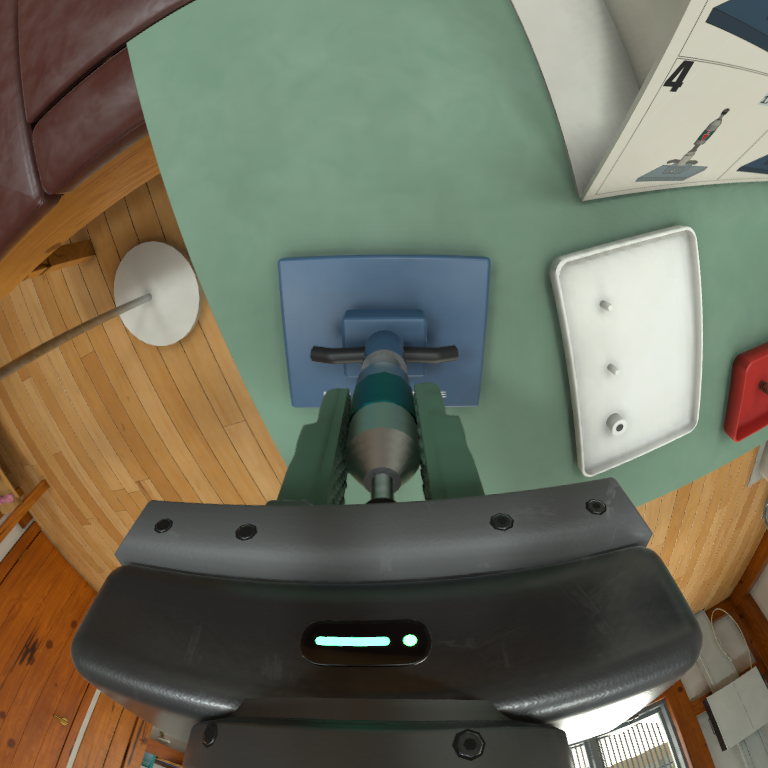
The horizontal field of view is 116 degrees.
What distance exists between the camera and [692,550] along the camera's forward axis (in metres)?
1.63

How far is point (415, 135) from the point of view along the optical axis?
0.692 feet

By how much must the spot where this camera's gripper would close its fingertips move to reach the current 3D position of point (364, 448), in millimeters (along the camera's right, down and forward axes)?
(-6, 11, -44)

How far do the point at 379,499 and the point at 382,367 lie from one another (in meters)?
0.08

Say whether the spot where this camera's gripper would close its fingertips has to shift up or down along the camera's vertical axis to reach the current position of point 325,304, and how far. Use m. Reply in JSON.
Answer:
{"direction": "up", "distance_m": 0.062}

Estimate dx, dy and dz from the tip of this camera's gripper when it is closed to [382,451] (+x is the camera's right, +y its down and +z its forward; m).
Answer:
(0.000, 0.012, -0.046)

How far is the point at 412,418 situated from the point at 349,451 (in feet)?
0.09

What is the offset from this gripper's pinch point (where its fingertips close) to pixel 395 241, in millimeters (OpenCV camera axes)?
(8, -105, 78)

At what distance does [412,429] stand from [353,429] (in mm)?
20

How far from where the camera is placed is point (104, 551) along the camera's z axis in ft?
5.32

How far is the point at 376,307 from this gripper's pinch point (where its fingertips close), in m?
0.10

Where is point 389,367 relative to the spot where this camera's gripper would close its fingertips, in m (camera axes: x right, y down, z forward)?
(0.003, -0.017, 0.006)

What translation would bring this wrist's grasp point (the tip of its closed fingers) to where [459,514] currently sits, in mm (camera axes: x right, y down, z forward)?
(15, 16, -93)

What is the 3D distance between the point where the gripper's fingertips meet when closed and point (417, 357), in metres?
0.06

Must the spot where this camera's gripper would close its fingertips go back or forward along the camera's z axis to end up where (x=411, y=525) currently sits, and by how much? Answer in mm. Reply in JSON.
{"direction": "back", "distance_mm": 94}

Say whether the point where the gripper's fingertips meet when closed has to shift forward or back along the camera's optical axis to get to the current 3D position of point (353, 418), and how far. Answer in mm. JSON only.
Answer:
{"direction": "back", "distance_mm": 24}

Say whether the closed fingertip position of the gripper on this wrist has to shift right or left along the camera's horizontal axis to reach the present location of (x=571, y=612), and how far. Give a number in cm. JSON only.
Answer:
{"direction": "right", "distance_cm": 2.9}

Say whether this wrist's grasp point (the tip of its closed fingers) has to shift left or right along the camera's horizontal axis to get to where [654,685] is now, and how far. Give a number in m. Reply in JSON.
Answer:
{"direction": "right", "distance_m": 0.041}

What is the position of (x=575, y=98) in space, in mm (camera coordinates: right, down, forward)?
(134, -200, 190)

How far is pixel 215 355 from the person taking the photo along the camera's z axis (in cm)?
112.8
